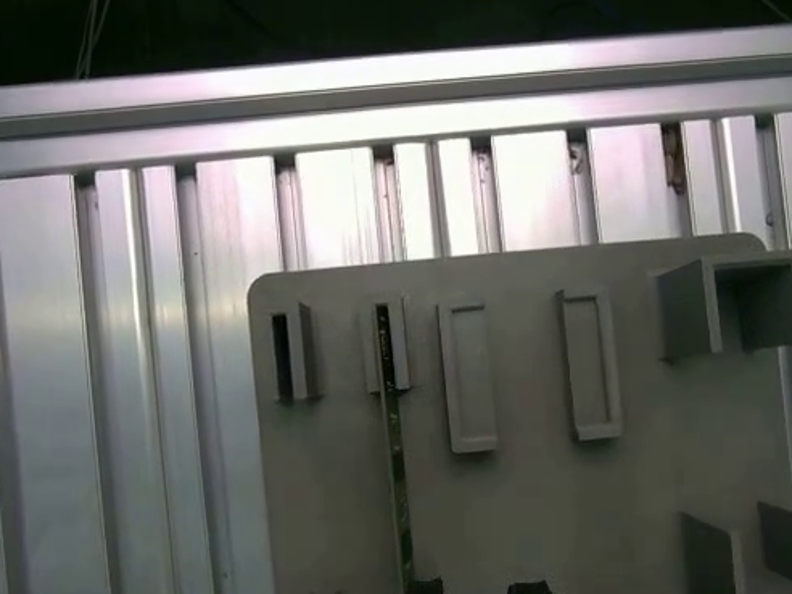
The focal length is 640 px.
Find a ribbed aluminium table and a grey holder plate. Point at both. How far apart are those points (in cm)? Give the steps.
Ribbed aluminium table: pixel (84, 453), depth: about 24.9 cm
Grey holder plate: pixel (536, 503), depth: about 24.8 cm
Difference across the image: about 17.9 cm
Depth difference = 24.9 - 24.8 = 0.1 cm
Straight-line distance = sqrt(difference across the image^2 + depth difference^2) = sqrt(17.9^2 + 0.1^2) = 17.9 cm
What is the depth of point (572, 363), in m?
0.242
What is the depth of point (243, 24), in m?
1.082
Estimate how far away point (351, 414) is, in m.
0.246
